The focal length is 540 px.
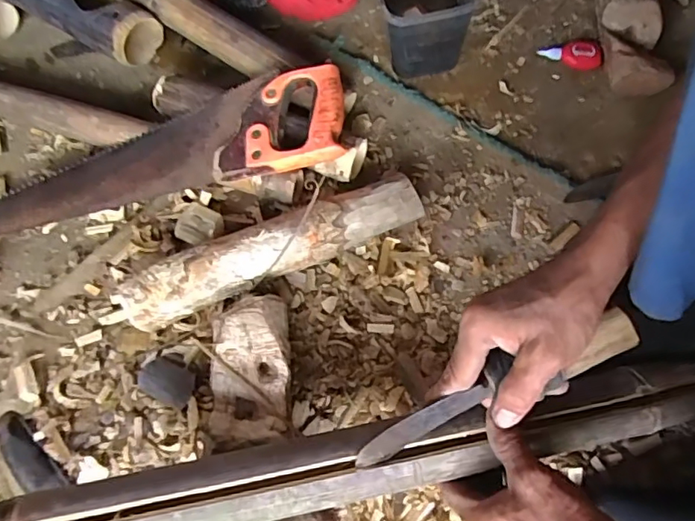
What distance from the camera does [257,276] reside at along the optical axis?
1.821 ft

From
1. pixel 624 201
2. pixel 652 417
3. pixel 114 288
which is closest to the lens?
pixel 624 201

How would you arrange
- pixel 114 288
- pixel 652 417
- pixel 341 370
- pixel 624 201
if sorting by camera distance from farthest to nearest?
1. pixel 114 288
2. pixel 341 370
3. pixel 652 417
4. pixel 624 201

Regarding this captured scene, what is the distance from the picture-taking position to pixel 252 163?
1.877ft

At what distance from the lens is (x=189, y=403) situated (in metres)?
0.549

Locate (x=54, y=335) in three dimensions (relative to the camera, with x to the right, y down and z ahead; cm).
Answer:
(-30.8, 7.8, 59.7)

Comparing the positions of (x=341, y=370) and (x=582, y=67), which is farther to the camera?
(x=582, y=67)

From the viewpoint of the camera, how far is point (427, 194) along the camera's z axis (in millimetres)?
621

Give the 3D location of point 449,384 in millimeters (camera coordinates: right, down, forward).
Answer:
(77, 92, 405)

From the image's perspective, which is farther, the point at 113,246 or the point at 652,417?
the point at 113,246

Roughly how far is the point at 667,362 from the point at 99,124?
657mm

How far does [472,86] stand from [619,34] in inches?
7.67

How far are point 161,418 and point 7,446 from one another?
0.480ft

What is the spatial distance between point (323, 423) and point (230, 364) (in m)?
0.105

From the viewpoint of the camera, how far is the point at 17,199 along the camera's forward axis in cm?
64.2

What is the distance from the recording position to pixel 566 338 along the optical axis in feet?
1.193

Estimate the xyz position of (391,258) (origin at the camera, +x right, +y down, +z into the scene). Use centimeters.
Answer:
(5.0, -0.3, 59.0)

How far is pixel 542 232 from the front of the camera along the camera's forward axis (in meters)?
0.589

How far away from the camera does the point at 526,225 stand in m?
0.595

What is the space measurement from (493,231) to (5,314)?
1.773 ft

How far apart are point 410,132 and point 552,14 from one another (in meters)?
0.278

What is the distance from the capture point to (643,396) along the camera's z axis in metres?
0.456

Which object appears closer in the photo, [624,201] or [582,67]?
[624,201]
